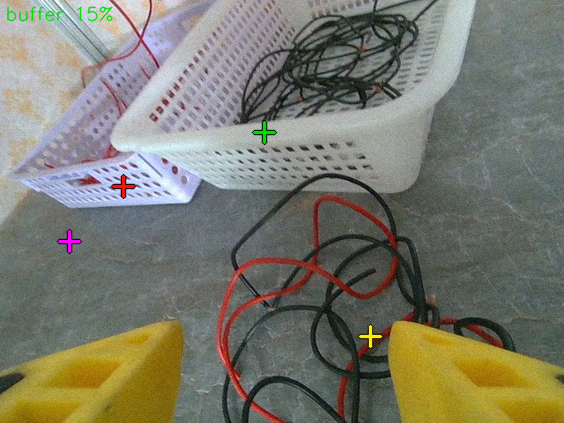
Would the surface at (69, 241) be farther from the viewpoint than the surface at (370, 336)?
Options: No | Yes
Yes

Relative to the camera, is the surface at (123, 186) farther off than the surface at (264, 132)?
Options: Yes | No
Yes

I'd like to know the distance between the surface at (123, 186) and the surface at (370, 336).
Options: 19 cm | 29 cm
29 cm

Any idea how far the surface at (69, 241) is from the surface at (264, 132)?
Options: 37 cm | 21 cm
37 cm

